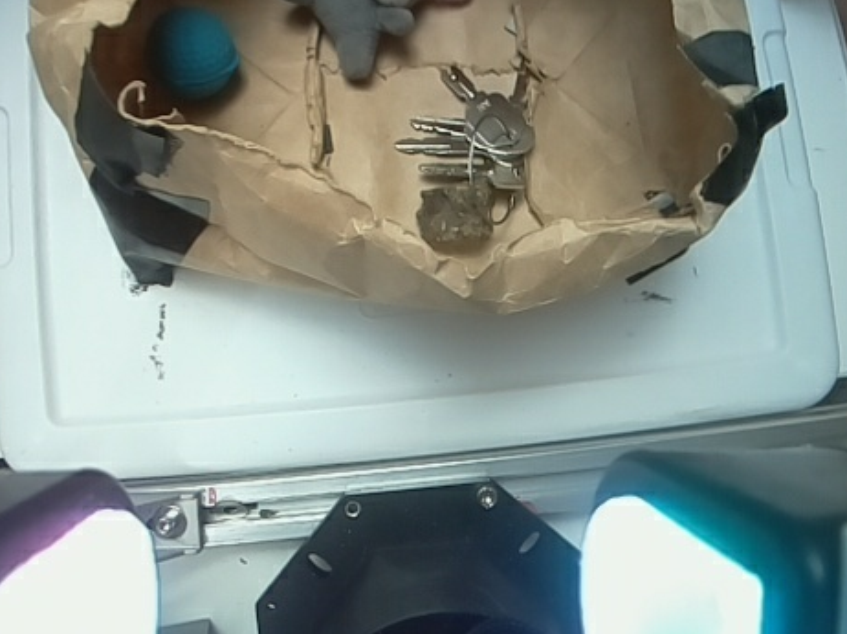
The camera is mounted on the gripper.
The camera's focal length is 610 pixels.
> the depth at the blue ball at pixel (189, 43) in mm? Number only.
267
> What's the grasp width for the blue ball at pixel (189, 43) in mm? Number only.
37
